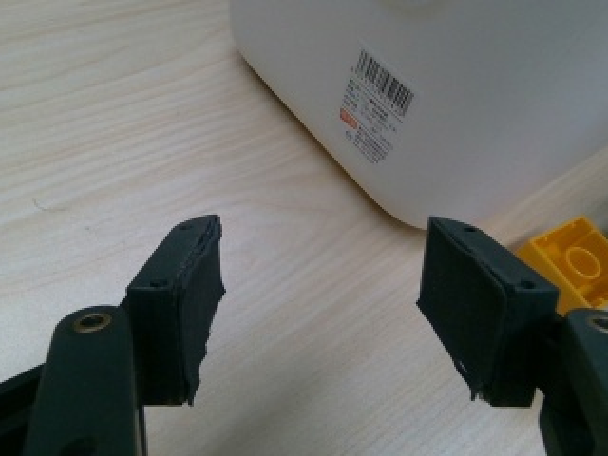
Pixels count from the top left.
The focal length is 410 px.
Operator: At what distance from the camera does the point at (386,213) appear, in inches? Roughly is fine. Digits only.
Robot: 7
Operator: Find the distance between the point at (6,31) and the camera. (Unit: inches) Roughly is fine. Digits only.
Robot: 8
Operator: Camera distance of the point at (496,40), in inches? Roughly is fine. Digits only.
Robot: 4
